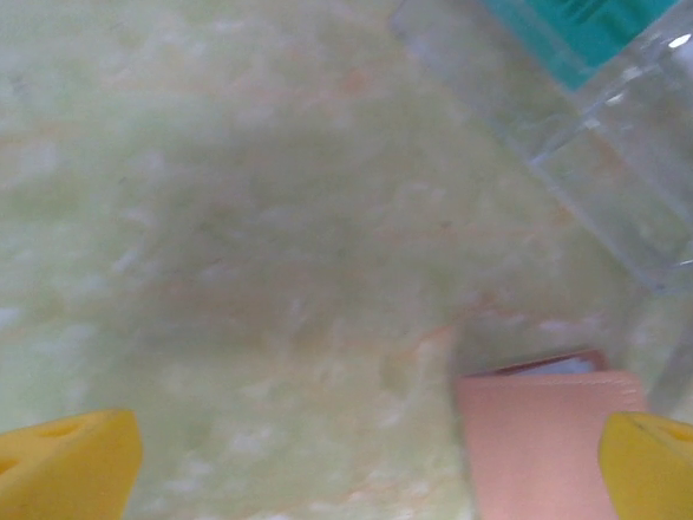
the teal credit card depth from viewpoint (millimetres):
205
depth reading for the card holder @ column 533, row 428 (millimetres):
210
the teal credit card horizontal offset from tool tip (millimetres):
90 right
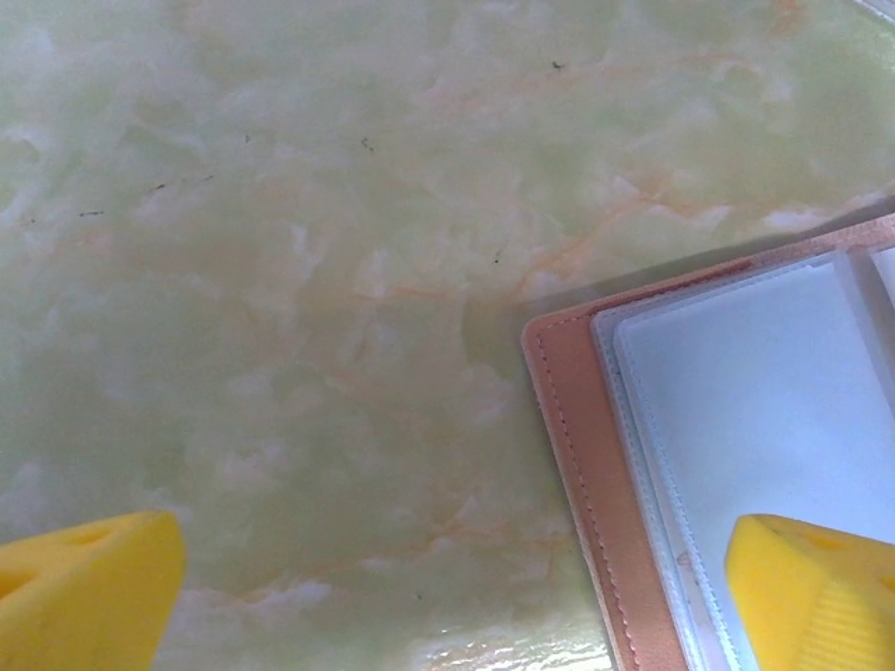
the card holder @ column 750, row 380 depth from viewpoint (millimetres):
123
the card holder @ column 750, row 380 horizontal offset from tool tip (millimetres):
67 right
